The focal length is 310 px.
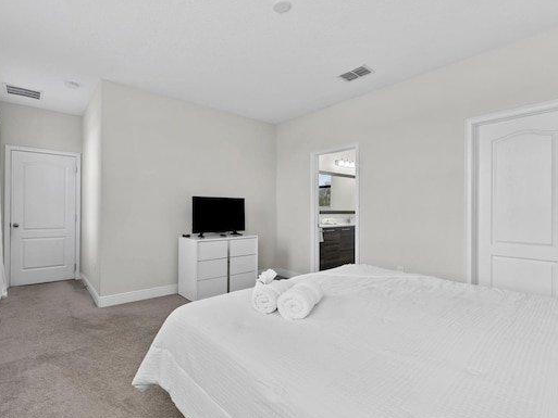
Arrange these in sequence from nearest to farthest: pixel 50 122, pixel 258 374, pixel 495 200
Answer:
1. pixel 258 374
2. pixel 495 200
3. pixel 50 122

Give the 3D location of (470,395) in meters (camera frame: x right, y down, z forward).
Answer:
(0.57, 0.56, 0.97)

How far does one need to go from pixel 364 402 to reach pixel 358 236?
3.06m

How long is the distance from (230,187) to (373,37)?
104 inches

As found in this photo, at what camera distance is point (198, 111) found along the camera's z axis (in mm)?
4143

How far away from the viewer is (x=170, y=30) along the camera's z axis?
2.45 metres

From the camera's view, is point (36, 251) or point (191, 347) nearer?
point (191, 347)

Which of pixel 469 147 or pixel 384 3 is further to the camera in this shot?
pixel 469 147

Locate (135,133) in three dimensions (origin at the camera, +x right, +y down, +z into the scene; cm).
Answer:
(-173, -91, 356)

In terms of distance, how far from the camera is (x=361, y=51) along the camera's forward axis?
2.89 metres

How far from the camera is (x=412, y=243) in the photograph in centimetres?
342

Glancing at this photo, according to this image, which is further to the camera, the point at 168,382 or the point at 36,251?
the point at 36,251

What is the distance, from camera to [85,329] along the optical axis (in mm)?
2696

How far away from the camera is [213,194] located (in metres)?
4.31

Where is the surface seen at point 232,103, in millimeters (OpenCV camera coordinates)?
(-649, -1433, 4139)

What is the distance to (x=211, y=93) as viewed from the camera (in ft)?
12.4

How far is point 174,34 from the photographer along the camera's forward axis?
8.19ft

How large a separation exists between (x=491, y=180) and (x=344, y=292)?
1947 mm

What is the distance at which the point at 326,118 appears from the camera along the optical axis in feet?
14.2

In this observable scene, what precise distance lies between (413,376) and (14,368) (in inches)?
101

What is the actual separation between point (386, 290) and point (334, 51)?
7.01ft

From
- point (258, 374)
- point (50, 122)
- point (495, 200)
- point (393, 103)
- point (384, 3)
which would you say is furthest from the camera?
point (50, 122)

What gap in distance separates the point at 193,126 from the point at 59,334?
2811mm
